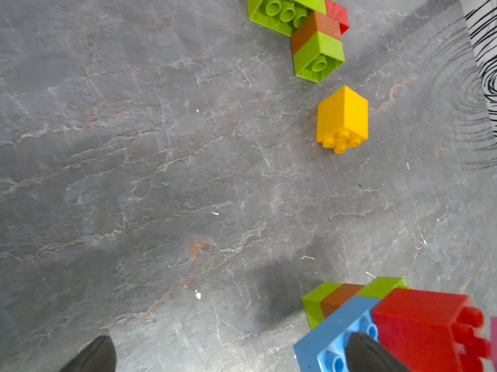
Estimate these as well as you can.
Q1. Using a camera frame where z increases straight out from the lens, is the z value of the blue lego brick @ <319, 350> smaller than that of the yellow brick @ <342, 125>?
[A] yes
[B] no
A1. A

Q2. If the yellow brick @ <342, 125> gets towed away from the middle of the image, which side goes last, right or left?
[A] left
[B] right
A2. A

